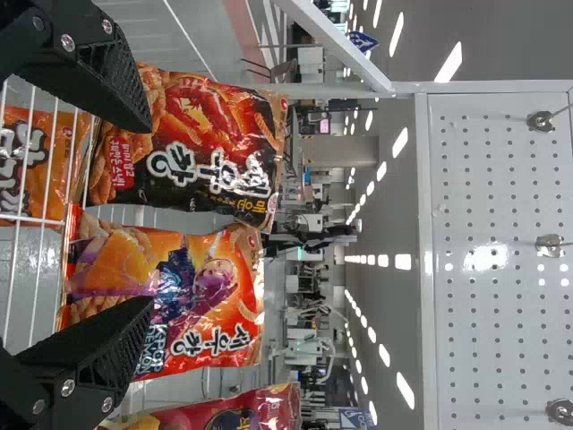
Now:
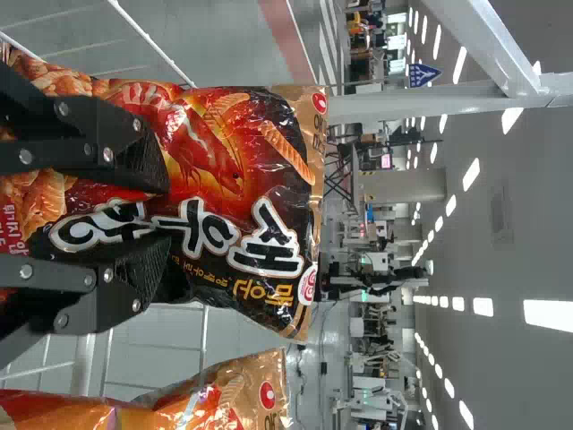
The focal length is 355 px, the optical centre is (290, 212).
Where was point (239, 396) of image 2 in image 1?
[238, 237]
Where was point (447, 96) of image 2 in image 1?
[349, 86]
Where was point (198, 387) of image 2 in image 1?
[219, 230]
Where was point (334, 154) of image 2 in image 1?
hidden
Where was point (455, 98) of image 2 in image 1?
[353, 88]
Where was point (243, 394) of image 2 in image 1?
[240, 237]
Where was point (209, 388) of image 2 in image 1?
[225, 231]
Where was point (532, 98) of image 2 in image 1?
[390, 91]
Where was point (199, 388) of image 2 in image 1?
[220, 230]
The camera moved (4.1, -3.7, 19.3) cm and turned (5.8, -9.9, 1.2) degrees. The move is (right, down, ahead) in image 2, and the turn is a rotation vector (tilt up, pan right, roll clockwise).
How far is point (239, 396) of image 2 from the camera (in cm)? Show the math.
Same point in image 1: (238, 237)
Lens distortion: small
Corrected for the turn = (238, 237) rotated by (-5.8, 9.9, -1.2) degrees = (300, 274)
Disparity in y = 274 - 396 = -122 px
Pixels from centre = 274 - 212 = 62 px
Depth = (focal length * move down - pixels from centre * move ahead) / disparity = (355 * (-3.7) - 62 * 19.3) / (-122) = (-1313.5 - 1196.6) / (-122) = -2510.1 / (-122) = 20.6 cm
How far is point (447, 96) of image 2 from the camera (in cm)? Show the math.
Same point in image 1: (349, 86)
Lens distortion: small
Corrected for the turn = (349, 86) rotated by (-5.8, 9.9, -1.2) degrees = (409, 119)
Disparity in x = 409 - 447 = -38 px
Pixels from centre = 409 - 290 = 119 px
Depth = (focal length * move right - pixels from centre * move ahead) / disparity = (355 * 4.1 - 119 * 19.3) / (-38) = (1455.5 - 2296.7) / (-38) = -841.2 / (-38) = 22.1 cm
